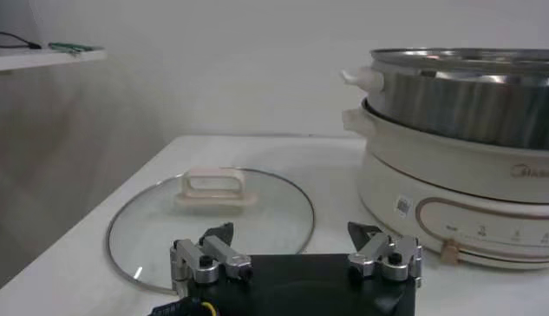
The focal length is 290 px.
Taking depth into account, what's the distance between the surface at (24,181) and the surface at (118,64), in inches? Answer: My estimate is 19.1 inches.
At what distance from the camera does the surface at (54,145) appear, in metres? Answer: Maybe 0.792 metres.
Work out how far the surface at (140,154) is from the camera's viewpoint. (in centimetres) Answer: 79.1 centimetres, roughly.
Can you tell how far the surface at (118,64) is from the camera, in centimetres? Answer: Estimated at 69.8 centimetres.
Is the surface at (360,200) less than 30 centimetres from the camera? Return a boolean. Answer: False
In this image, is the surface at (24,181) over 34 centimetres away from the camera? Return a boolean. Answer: True
